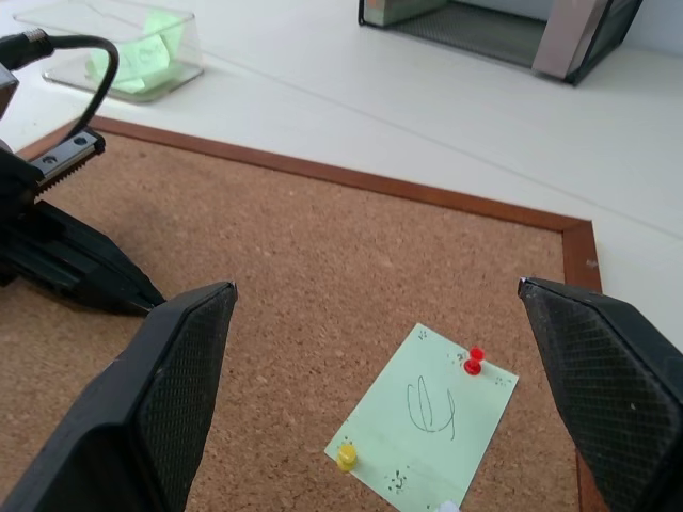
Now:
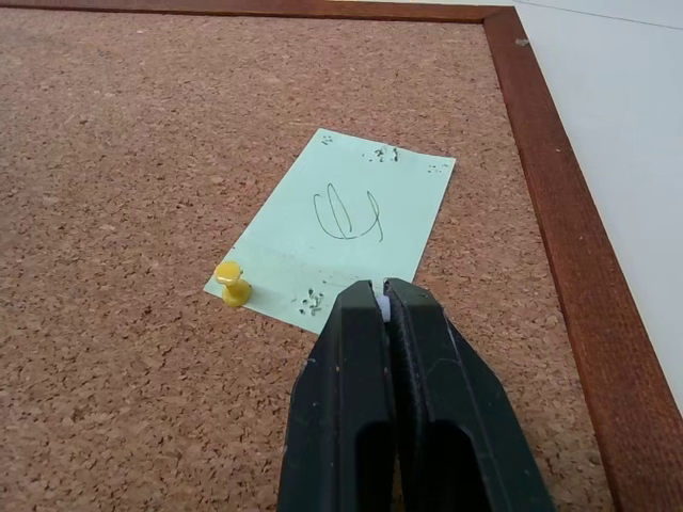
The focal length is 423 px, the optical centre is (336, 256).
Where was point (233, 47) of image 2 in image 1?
[359, 223]
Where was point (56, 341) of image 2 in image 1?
[226, 468]
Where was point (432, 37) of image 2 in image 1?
[518, 242]
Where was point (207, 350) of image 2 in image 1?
[323, 502]
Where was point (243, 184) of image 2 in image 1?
[358, 362]
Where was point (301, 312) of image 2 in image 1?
[389, 488]
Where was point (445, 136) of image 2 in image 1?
[514, 348]
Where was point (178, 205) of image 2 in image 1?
[311, 371]
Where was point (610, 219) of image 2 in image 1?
hidden
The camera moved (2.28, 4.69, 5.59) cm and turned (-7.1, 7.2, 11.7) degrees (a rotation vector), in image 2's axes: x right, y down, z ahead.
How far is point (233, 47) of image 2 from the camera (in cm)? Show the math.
Match in image 1: (359, 223)
Lens distortion: small
Corrected for the turn = (359, 223) rotated by (7.1, -7.2, -11.7) degrees = (293, 171)
Shift in y = 171 - 47 = 124 px
Pixels from centre = 171 - 256 = -85 px
Depth = (focal length * move down - pixels from centre * move ahead) / shift = (423 * 4.69 - (-85) * 5.59) / 124 = (1983.87 - (-475.15)) / 124 = 2459.02 / 124 = 19.8 cm
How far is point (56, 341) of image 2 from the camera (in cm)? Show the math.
Match in image 1: (226, 468)
Lens distortion: small
Corrected for the turn = (226, 468) rotated by (7.1, -7.2, -11.7) degrees = (215, 434)
Shift in x = 215 - 56 = 159 px
Pixels from centre = 215 - 336 = -121 px
Depth = (focal length * move right - pixels from centre * move ahead) / shift = (423 * 2.28 - (-121) * 5.59) / 159 = (964.44 - (-676.39)) / 159 = 1640.83 / 159 = 10.3 cm
